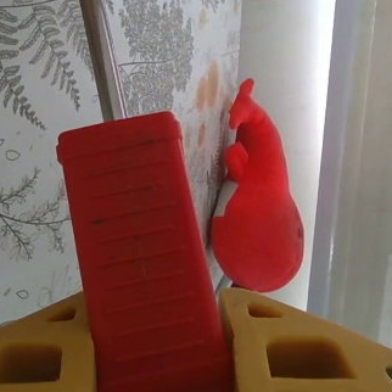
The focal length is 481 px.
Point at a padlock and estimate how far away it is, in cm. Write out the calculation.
Position in the image: (138, 261)
Endpoints: (66, 186), (185, 166)
Apparent size = √((185 - 66)² + (186 - 166)²) = 121 px
Real size ≈ 1.9 cm
Depth = focal length × real size / apparent size = 481 × 1.9 / 121 = 7.6 cm
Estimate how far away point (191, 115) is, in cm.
40.6
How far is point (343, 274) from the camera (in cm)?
71.5
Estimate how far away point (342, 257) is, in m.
0.708
